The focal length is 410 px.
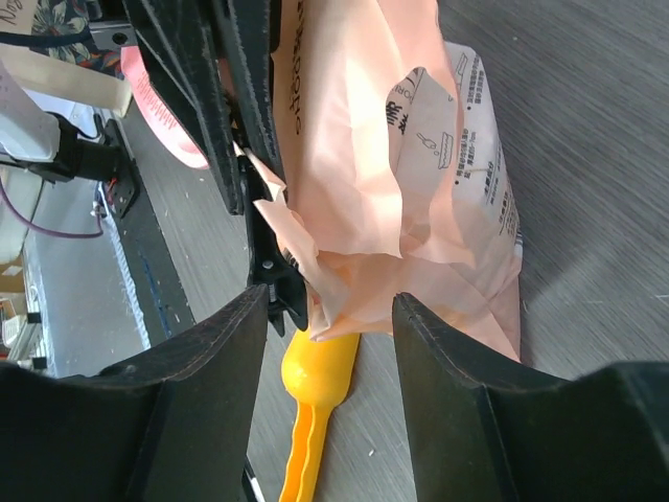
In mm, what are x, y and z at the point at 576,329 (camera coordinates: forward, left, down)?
(243, -144, 47)

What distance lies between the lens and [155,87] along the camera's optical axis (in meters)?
0.171

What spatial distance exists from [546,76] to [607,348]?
0.174 metres

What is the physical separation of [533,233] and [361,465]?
0.227 m

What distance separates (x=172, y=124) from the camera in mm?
397

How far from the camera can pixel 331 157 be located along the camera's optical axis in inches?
6.08

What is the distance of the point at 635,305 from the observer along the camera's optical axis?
0.740ft

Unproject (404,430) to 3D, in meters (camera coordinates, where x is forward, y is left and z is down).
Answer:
(0.311, -0.052, 0.137)

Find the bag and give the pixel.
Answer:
[418, 157]

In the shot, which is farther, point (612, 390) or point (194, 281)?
point (194, 281)

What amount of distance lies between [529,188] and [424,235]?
4.96 inches

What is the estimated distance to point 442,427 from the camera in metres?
0.081

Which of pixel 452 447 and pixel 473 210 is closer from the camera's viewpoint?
pixel 452 447

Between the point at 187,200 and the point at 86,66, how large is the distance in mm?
314

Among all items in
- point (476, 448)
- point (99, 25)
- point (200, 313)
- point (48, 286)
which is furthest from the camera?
point (48, 286)

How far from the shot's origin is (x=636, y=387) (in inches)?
1.36

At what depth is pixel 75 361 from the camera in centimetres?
75.6

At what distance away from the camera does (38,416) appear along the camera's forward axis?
40 millimetres
